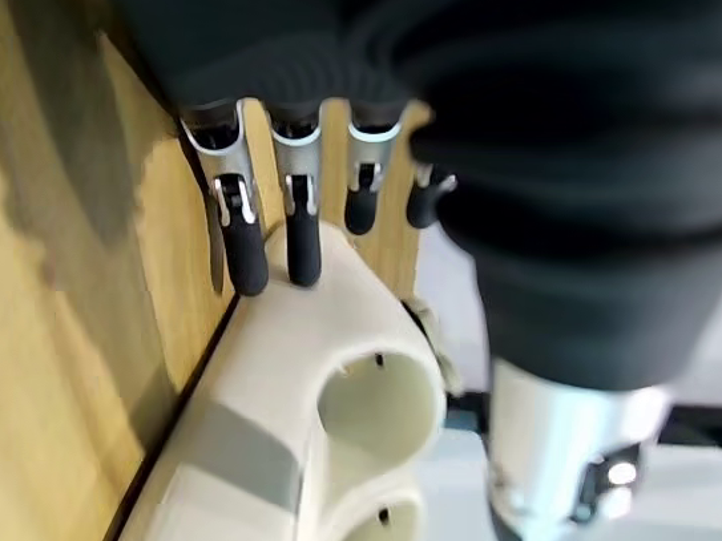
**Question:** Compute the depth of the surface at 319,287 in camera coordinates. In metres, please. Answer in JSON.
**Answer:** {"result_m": 0.194}

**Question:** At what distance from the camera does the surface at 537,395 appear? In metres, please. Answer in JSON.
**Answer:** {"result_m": 0.062}

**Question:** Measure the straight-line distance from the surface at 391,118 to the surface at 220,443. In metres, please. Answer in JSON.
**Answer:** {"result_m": 0.109}

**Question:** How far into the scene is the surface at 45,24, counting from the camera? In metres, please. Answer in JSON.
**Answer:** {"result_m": 0.071}

